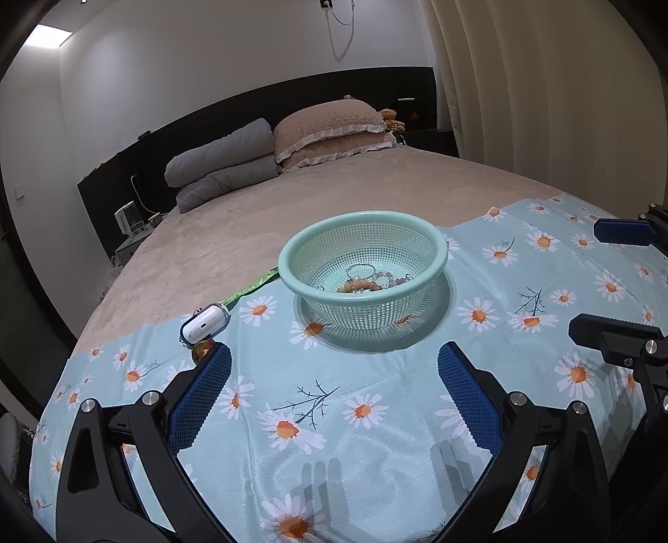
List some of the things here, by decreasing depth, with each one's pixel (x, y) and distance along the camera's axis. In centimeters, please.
brown plush toy: [388, 115], 157.4 cm
beige pillow: [332, 148], 134.3 cm
beige pillow: [305, 126], 126.9 cm
gray rolled blanket: [216, 184], 121.6 cm
gray rolled blanket: [255, 140], 119.4 cm
green lanyard strap: [273, 274], 42.0 cm
mint green plastic basket: [316, 261], 39.4 cm

